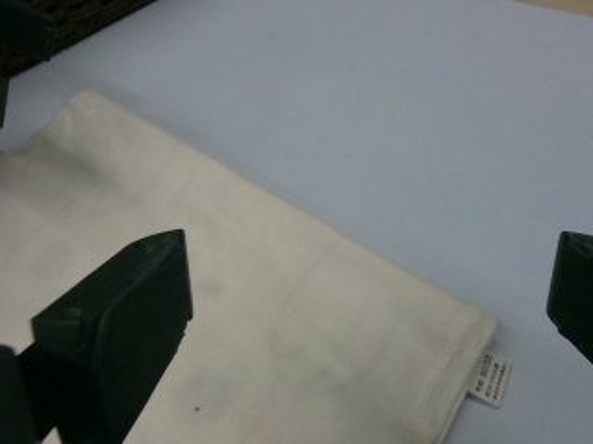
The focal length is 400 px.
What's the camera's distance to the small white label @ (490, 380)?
About 155 mm.

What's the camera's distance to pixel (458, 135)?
About 235 mm.

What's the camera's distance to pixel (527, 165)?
About 216 mm.

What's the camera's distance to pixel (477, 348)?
About 156 mm.

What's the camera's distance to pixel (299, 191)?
About 225 mm.

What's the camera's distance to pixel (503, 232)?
About 194 mm.

